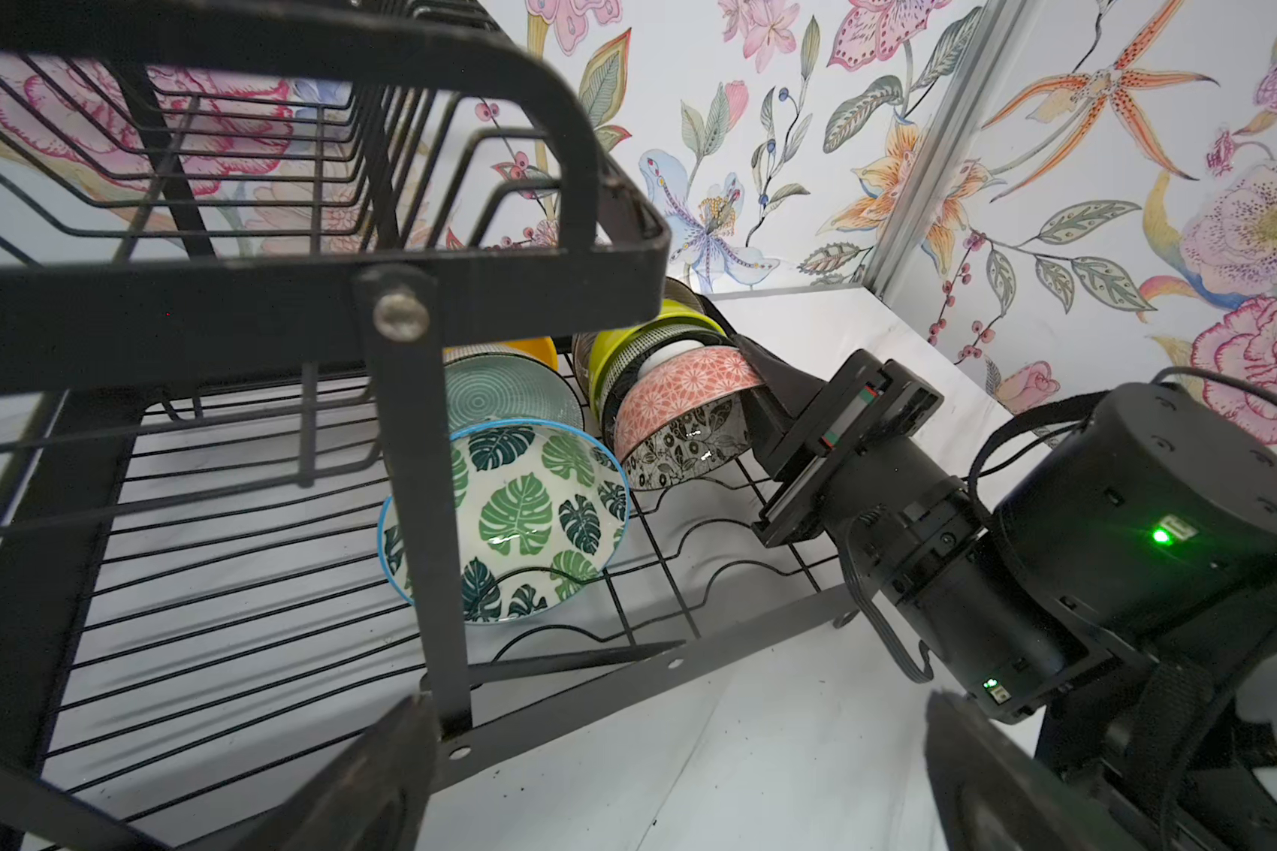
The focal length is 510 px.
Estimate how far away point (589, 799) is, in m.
0.25
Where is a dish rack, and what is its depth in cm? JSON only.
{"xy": [203, 305], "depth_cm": 7.3}
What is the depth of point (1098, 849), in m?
0.06
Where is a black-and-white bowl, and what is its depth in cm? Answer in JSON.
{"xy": [677, 448], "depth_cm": 30.9}
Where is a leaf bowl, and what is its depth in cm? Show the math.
Pixel: (515, 514)
Edge pixels: (535, 420), (549, 607)
Span in the image = sqrt((549 - 535)^2 + (607 - 420)^2) = 188 px
Actual span: about 10.3 cm
Distance from the camera = focal length * actual span / span in the image = 510 * 10.3 / 188 = 27.9 cm
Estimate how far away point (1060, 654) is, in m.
0.18
